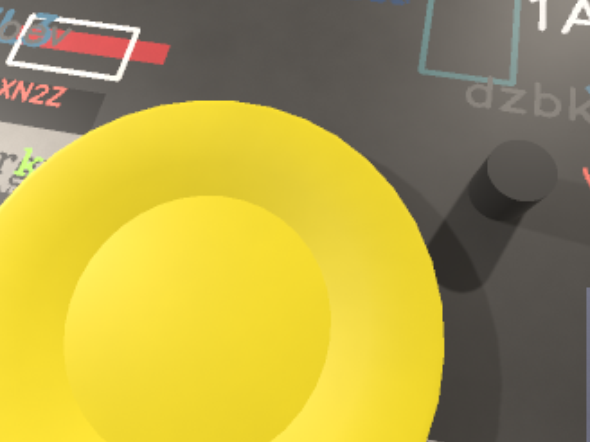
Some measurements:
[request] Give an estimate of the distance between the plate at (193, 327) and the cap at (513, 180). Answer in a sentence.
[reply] The estimated distance from the cap at (513, 180) to the plate at (193, 327) is 6.4 inches.
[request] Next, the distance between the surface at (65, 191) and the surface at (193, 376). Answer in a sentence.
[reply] The estimated distance from the surface at (193, 376) to the surface at (65, 191) is 4.5 inches.
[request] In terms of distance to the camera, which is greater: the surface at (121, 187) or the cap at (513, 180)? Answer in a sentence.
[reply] Looking at the surface at (121, 187) and the cap at (513, 180), the one further back is the surface at (121, 187).
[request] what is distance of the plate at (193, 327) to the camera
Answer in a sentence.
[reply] The plate at (193, 327) is at a depth of 8.0 inches.
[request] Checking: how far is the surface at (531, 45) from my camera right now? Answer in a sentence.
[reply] The depth of the surface at (531, 45) is 9.8 inches.
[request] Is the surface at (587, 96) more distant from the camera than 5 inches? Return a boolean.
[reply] true
